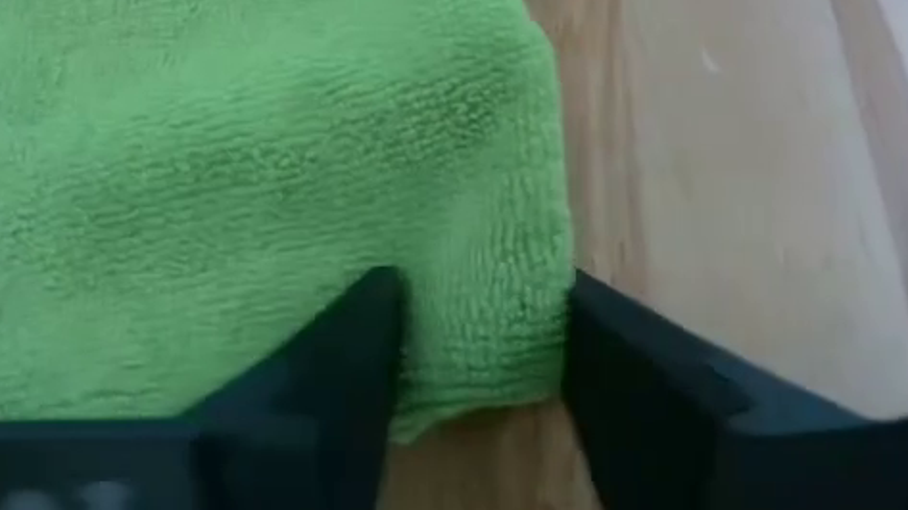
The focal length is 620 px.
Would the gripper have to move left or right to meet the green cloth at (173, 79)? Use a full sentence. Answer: From the hand's current position, the green cloth at (173, 79) is to the left.
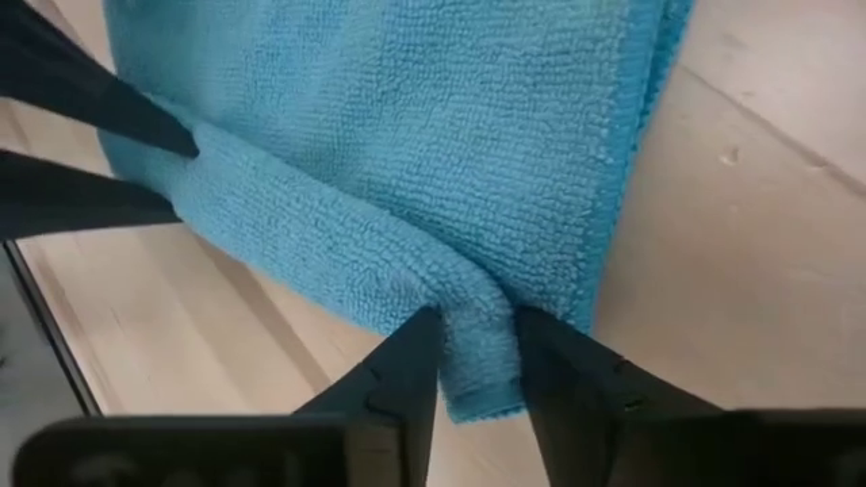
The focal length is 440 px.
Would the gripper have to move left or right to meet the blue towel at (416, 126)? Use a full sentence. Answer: From the hand's current position, the blue towel at (416, 126) is to the left.
